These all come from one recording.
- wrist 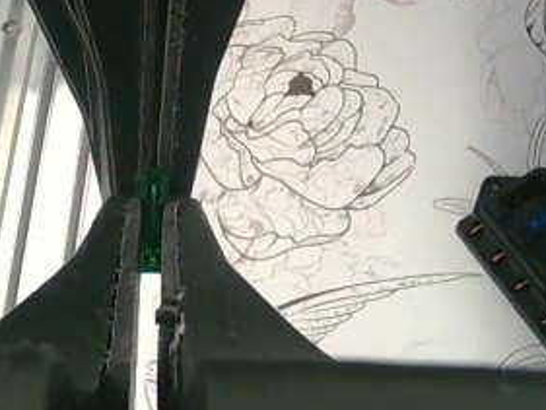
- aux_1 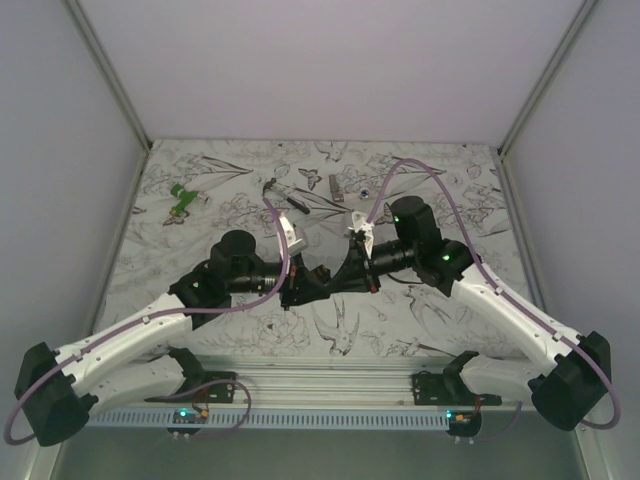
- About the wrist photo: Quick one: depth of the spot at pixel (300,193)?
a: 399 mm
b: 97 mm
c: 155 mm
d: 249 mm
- a: 399 mm
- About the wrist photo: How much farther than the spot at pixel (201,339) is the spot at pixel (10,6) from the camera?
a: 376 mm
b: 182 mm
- a: 376 mm
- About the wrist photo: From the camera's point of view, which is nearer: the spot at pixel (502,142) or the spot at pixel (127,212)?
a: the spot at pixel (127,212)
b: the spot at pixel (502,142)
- a: the spot at pixel (127,212)
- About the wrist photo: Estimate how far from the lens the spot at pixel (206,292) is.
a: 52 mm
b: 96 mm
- b: 96 mm
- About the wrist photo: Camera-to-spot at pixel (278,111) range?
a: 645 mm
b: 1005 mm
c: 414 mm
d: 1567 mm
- c: 414 mm
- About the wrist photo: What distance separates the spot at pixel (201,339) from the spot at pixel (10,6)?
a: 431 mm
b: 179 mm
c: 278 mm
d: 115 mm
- a: 431 mm
